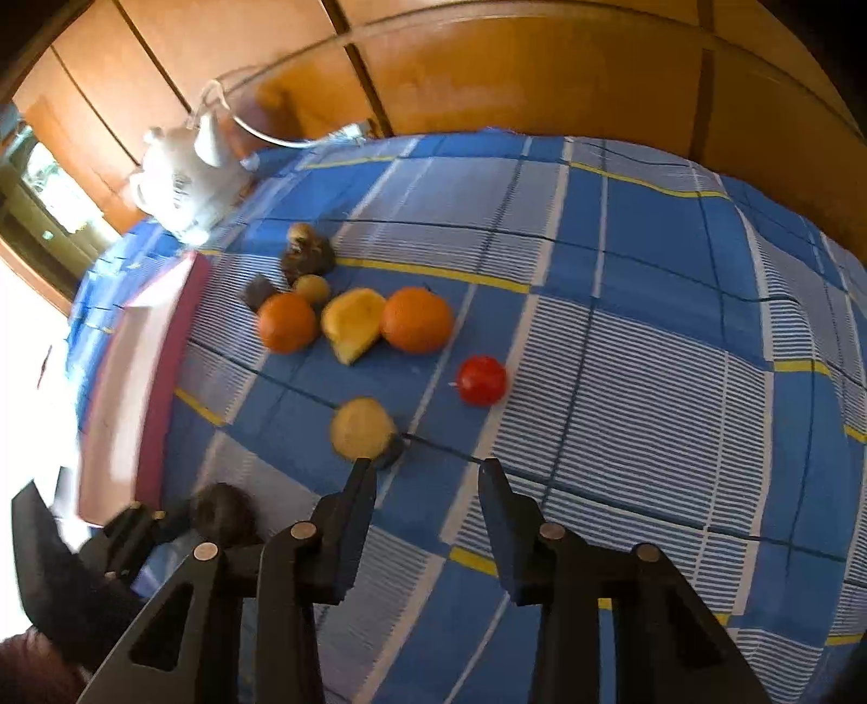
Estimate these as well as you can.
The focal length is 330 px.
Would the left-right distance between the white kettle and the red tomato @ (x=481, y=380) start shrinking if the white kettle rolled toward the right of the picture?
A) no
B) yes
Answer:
B
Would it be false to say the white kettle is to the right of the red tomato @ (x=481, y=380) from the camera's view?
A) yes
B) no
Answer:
A
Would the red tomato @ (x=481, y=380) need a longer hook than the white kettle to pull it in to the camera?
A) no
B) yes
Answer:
A
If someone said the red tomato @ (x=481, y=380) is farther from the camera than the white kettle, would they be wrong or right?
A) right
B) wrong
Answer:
B
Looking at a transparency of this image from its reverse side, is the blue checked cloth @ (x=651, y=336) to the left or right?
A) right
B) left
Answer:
B
